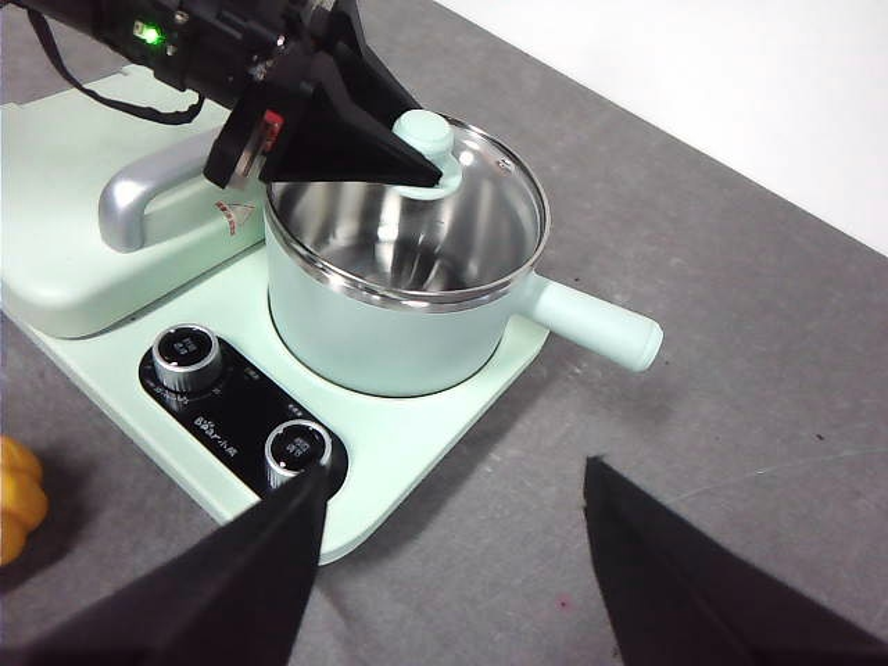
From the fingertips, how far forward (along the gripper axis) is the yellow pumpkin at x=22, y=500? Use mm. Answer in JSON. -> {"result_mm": 153}
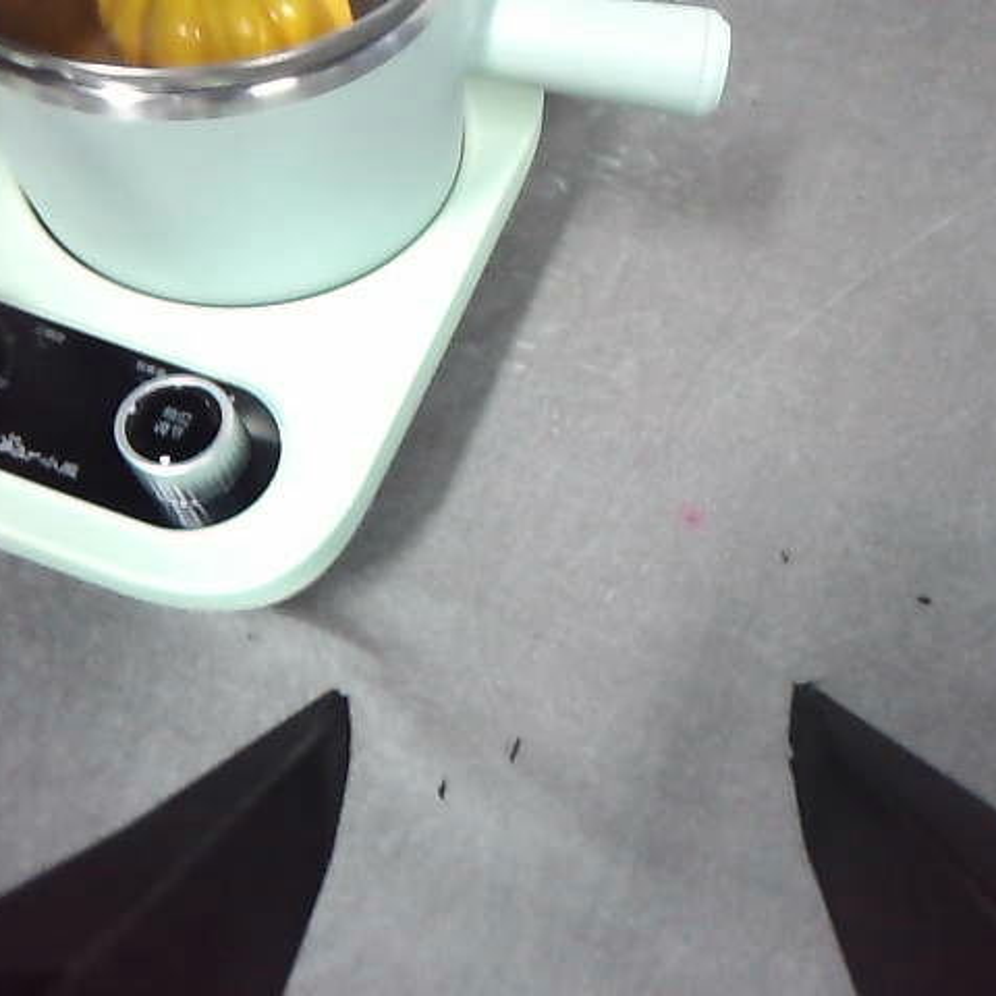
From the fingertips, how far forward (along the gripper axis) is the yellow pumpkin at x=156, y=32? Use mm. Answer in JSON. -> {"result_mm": 223}
